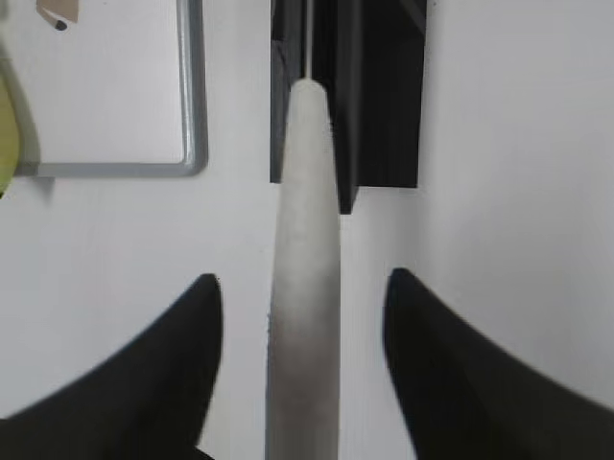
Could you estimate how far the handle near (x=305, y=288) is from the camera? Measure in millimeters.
117 mm
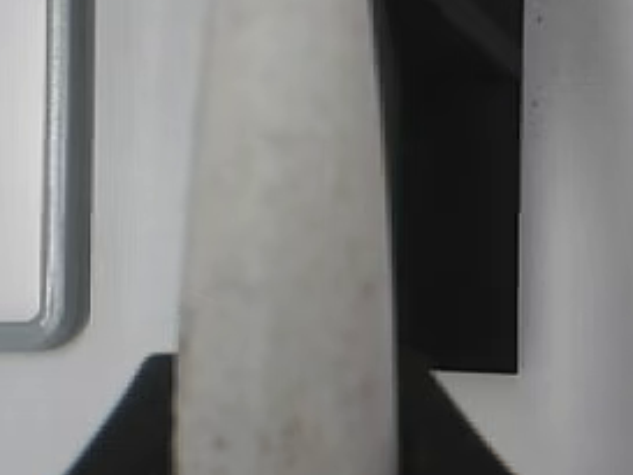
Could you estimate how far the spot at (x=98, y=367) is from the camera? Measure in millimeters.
306 mm
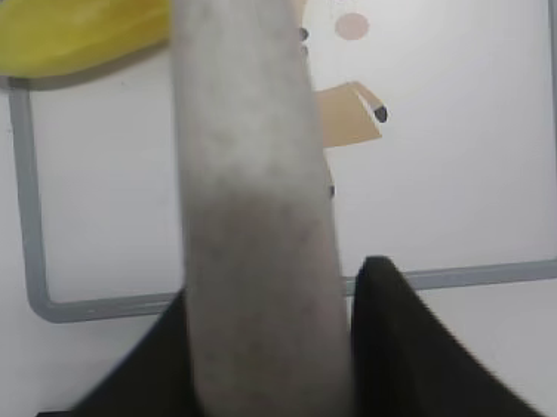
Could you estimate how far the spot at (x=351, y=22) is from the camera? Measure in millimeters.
281 mm
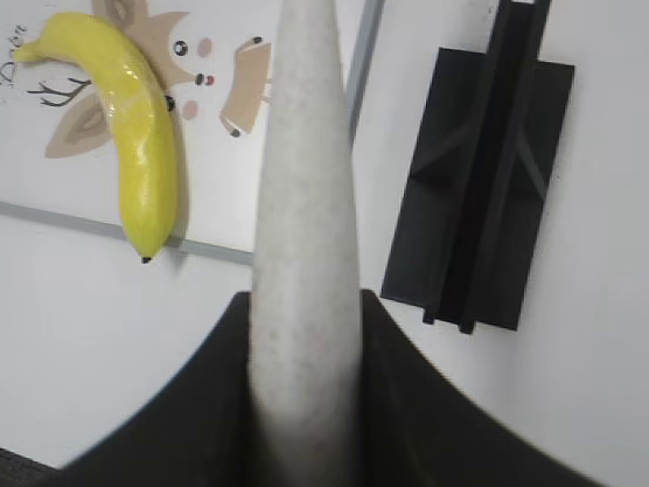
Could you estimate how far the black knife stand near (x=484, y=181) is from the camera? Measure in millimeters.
223 mm
